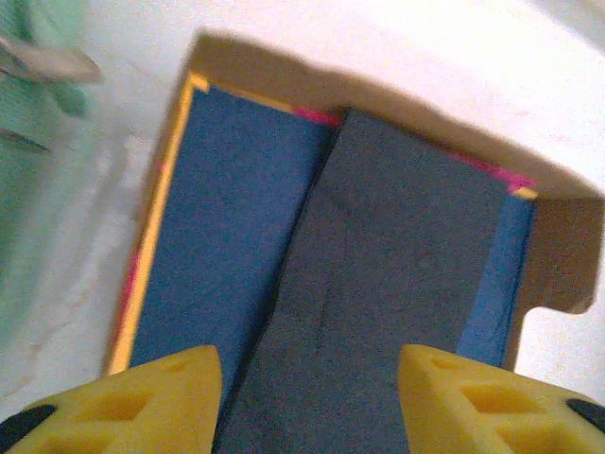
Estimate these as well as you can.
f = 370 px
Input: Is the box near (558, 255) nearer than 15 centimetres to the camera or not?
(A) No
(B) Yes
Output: (A)
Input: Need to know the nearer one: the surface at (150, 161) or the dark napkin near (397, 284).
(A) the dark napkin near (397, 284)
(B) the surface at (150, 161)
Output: (B)
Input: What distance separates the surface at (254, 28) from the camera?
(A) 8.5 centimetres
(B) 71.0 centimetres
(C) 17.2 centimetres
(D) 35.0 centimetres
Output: (C)
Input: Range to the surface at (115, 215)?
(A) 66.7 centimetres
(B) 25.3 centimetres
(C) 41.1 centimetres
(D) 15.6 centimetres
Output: (D)
